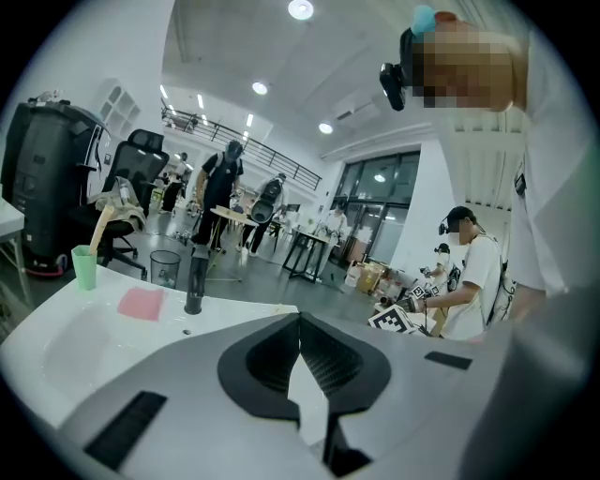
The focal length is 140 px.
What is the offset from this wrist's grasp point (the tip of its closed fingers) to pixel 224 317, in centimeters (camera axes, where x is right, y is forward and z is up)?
(-22.5, 24.3, -17.0)

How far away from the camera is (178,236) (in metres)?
1.875

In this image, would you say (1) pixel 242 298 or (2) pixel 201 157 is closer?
(1) pixel 242 298

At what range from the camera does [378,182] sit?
15.201 feet

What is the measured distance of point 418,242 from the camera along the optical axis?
9.070ft

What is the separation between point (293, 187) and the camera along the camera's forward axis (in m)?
6.457

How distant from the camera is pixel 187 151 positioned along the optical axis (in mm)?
4267

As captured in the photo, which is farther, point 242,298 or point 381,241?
point 381,241

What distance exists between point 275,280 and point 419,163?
4802 millimetres

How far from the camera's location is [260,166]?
5.576 metres

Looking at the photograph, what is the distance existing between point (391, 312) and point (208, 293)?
1323 millimetres

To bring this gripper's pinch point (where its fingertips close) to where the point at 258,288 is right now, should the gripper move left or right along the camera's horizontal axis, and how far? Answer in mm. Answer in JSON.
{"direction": "left", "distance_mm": 482}

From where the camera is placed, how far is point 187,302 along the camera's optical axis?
0.288m

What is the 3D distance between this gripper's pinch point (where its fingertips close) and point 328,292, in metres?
2.361

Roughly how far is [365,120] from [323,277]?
5.550 m

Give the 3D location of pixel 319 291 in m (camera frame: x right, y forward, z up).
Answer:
(0.317, 2.191, -0.820)

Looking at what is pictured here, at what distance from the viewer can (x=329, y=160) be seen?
258.45 inches

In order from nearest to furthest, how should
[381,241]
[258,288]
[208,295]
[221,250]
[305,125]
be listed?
[208,295] < [258,288] < [221,250] < [381,241] < [305,125]

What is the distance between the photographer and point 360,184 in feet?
17.466

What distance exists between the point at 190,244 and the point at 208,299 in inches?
81.59

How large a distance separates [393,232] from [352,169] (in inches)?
142.40

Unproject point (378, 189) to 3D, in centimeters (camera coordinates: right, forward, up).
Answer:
(283.2, 454.8, 182.0)

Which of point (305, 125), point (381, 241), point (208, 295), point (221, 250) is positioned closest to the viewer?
point (208, 295)

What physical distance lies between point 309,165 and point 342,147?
1847 millimetres

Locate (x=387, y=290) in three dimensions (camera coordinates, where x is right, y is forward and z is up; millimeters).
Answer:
(2015, 2834, -1143)

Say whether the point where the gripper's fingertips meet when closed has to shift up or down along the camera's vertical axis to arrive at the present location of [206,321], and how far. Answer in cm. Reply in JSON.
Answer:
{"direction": "down", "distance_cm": 16.4}

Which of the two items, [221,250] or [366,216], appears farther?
[366,216]
